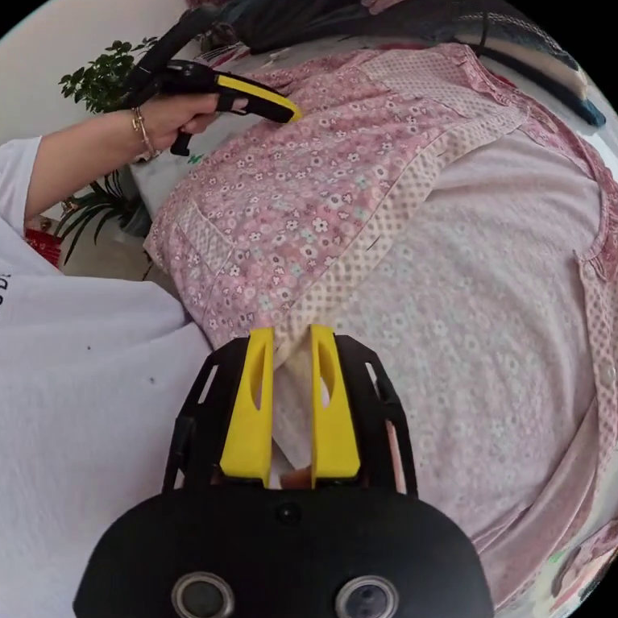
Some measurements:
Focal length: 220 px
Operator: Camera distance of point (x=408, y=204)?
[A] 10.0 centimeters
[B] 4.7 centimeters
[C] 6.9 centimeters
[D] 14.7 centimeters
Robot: [D] 14.7 centimeters
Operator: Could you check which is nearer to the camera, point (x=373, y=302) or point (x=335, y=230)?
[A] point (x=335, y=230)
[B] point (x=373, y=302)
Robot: [B] point (x=373, y=302)
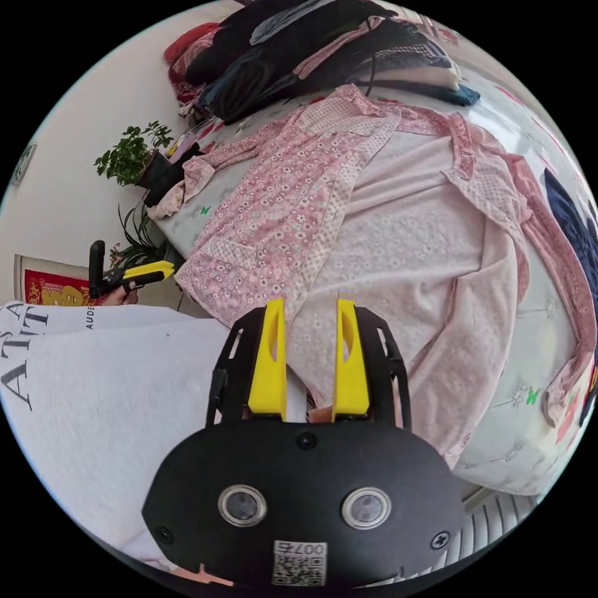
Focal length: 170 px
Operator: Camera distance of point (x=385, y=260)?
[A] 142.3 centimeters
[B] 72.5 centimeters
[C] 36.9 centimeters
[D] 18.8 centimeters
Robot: [D] 18.8 centimeters
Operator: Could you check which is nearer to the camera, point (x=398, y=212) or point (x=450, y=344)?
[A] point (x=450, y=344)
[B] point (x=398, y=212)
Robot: [A] point (x=450, y=344)
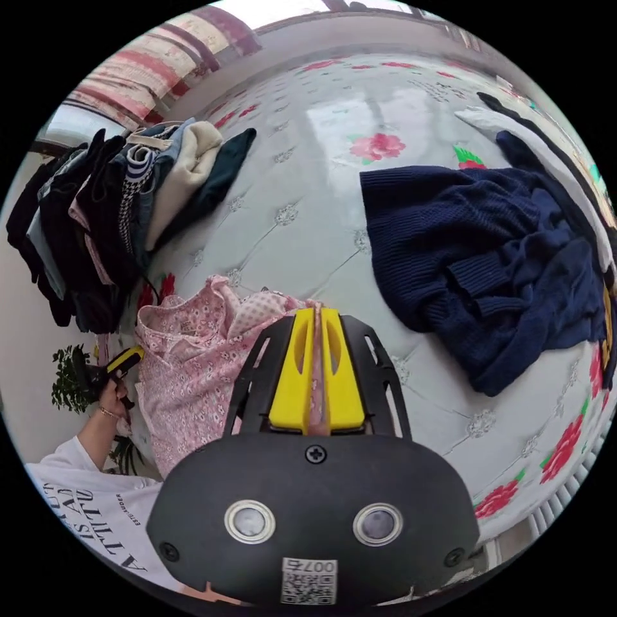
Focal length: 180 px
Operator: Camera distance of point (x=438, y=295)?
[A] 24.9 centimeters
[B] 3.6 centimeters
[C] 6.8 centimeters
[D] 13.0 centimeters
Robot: [D] 13.0 centimeters
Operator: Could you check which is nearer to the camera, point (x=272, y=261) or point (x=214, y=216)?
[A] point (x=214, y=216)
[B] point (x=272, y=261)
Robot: [B] point (x=272, y=261)
